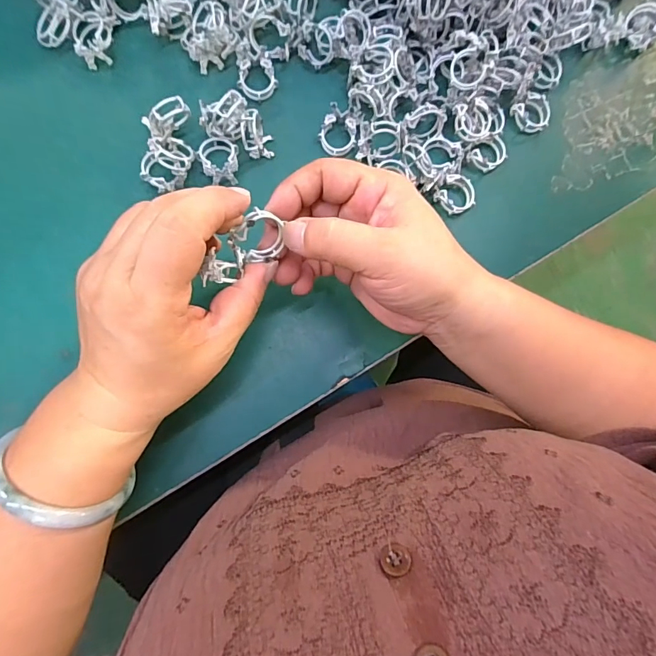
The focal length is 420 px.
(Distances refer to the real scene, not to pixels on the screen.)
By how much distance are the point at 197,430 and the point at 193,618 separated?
11.8 centimetres

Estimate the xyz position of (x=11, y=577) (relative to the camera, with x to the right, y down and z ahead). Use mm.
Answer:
(-145, 114, 191)

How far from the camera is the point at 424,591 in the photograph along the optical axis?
0.16 meters

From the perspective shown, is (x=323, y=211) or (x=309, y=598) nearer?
(x=309, y=598)

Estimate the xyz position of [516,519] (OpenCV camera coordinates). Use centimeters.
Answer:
(7.7, 7.9, 17.0)

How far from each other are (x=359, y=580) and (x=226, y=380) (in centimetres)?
15.4

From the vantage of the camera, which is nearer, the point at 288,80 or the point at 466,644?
the point at 466,644

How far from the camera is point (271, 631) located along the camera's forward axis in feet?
0.52

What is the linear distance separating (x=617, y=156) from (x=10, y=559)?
1.492 feet

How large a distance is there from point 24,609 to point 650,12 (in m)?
0.55

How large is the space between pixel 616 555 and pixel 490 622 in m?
0.05

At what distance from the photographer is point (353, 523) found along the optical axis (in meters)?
0.19

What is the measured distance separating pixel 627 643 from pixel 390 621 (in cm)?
7.7

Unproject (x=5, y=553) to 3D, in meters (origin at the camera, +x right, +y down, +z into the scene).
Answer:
(-0.147, 0.103, 0.191)

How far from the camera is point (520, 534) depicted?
0.539 feet

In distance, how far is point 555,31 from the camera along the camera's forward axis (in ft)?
1.00

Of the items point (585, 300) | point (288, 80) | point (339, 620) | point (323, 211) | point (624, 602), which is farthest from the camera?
point (585, 300)

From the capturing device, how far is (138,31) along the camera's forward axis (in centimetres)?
29.7

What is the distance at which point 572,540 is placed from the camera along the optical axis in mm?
157

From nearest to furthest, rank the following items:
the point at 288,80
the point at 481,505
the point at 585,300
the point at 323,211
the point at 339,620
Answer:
1. the point at 339,620
2. the point at 481,505
3. the point at 323,211
4. the point at 288,80
5. the point at 585,300

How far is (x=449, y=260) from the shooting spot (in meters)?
0.21

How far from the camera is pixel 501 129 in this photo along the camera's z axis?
12.18 inches
